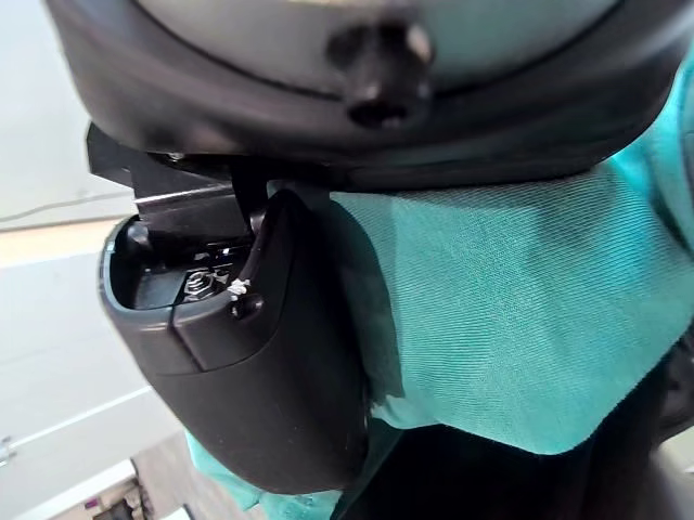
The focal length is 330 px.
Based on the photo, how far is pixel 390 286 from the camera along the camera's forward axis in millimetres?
86

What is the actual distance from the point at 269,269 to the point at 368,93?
3.5cm

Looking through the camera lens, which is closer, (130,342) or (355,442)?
(130,342)

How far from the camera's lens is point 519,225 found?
0.07 metres

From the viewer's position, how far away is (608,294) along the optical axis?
0.236 ft

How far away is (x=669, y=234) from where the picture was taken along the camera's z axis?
0.07 meters

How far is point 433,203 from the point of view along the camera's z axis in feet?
0.25

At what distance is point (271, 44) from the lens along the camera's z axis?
0.05 metres

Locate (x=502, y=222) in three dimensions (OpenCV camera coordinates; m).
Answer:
(0.032, -0.009, 0.072)

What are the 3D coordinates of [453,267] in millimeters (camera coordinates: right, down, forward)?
(24, 1, 79)

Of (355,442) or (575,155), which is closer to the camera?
(575,155)

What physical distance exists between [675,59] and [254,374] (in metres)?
0.09

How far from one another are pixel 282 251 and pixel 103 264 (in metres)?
0.04

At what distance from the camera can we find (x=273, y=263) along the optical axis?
0.209 ft

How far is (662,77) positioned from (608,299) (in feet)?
0.14

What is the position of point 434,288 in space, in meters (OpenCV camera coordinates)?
(0.020, 0.006, 0.082)

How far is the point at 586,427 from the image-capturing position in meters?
0.09

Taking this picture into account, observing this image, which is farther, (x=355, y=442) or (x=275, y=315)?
(x=355, y=442)

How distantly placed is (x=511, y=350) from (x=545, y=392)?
14 mm

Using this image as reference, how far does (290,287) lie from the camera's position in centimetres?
6.7
